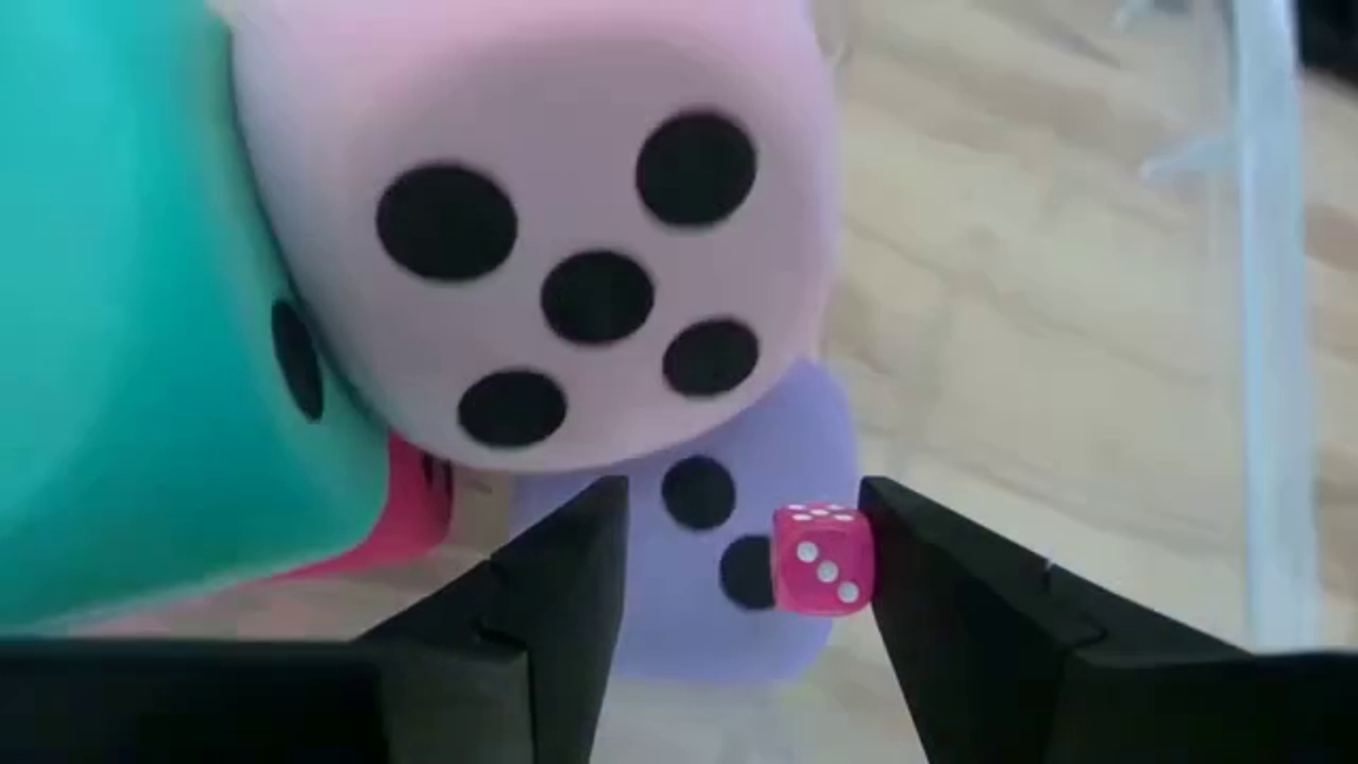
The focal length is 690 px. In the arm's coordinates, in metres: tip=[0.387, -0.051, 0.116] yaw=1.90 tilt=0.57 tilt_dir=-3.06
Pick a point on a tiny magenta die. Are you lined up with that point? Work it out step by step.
Tiny magenta die: pixel (822, 557)
Spot straight below the gripper: (697, 505)
Offset right in the image ≈ 0.008 m
Offset up in the image ≈ -0.009 m
Image right, in the arm's axes = (cos(yaw), sin(yaw)) = (cos(1.90), sin(1.90)) = (-0.323, 0.946)
Image up, in the arm's axes = (-sin(yaw), cos(yaw)) = (-0.946, -0.323)
Move = offset right × image right + offset up × image up = 0.008 × (-0.323, 0.946) + (-0.009) × (-0.946, -0.323) = (0.006, 0.010) m
Goal = tip + move = (0.387, -0.051) + (0.006, 0.010) = (0.393, -0.041) m
Length of the move = √(0.006² + 0.010²) = 0.012 m
Lined up (within 0.02 m)? 0.012 < 0.02, so yes
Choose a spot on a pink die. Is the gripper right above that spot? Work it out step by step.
Pink die: pixel (554, 236)
Spot straight below the gripper: (697, 505)
Offset right in the image ≈ -0.031 m
Offset up in the image ≈ 0.034 m
Image right, in the arm's axes = (cos(yaw), sin(yaw)) = (cos(1.90), sin(1.90)) = (-0.323, 0.946)
Image up, in the arm's axes = (-sin(yaw), cos(yaw)) = (-0.946, -0.323)
Move = offset right × image right + offset up × image up = -0.031 × (-0.323, 0.946) + 0.034 × (-0.946, -0.323) = (-0.022, -0.040) m
Goal = tip + move = (0.387, -0.051) + (-0.022, -0.040) = (0.365, -0.091) m
Length of the move = √((-0.022)² + (-0.040)²) = 0.046 m
Lined up (within 0.02 m)? 0.046 ≥ 0.02, so no
